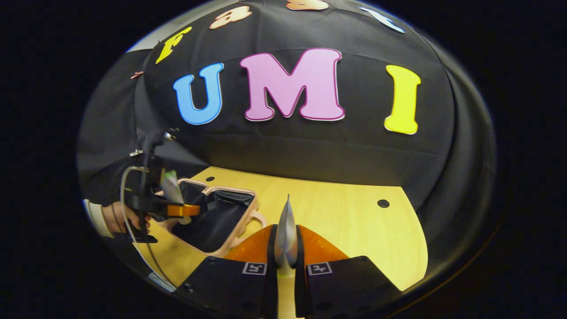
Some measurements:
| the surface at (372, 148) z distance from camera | 48 cm |
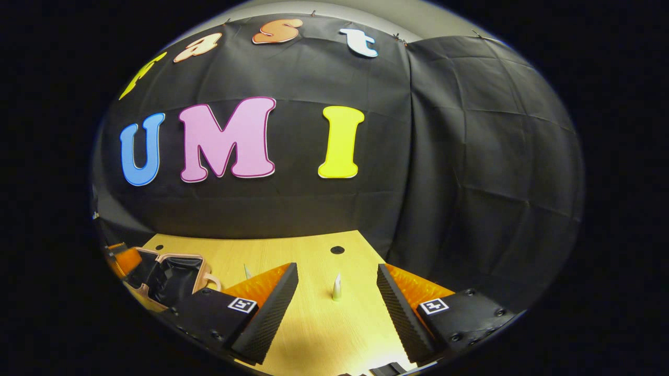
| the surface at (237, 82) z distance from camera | 39 cm |
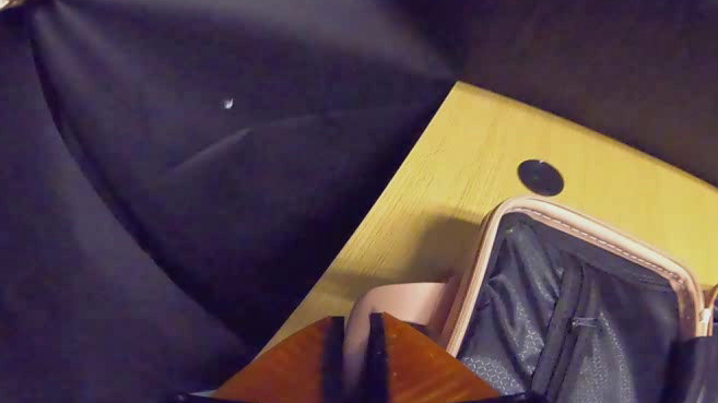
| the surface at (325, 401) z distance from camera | 8 cm |
